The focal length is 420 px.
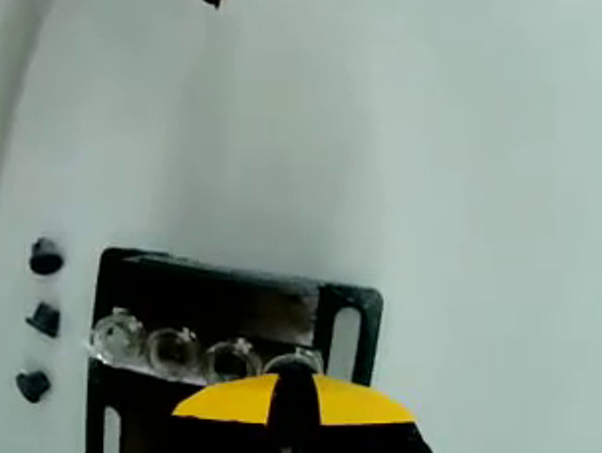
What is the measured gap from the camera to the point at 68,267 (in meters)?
0.201

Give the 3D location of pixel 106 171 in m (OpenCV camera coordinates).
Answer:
(-0.103, -0.027, 0.205)

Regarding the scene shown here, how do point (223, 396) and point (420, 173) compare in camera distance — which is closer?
point (223, 396)

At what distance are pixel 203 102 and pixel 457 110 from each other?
0.433 ft

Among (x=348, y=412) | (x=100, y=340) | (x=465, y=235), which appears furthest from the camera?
(x=465, y=235)

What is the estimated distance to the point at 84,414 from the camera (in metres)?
0.194

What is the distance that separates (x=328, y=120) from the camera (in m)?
0.204

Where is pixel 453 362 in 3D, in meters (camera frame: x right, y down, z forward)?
(0.075, 0.068, 0.191)

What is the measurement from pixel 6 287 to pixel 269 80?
0.192 meters

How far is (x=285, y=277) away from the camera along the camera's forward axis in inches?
7.39

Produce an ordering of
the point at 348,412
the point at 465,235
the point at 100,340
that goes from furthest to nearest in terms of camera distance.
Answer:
the point at 465,235 → the point at 100,340 → the point at 348,412

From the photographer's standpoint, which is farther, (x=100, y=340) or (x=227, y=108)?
(x=227, y=108)

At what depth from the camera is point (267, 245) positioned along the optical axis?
19.9 cm

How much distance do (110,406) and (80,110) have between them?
0.163m

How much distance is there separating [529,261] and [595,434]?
0.122 m

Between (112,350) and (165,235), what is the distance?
70mm

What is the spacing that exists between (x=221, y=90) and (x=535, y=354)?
21.5 cm

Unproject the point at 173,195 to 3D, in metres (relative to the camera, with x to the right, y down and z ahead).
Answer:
(-0.063, -0.015, 0.203)

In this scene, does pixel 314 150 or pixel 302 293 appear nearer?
pixel 302 293

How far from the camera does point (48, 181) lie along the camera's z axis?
0.676ft

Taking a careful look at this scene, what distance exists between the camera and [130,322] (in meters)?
0.148

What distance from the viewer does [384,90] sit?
0.670 feet

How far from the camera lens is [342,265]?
7.76 inches
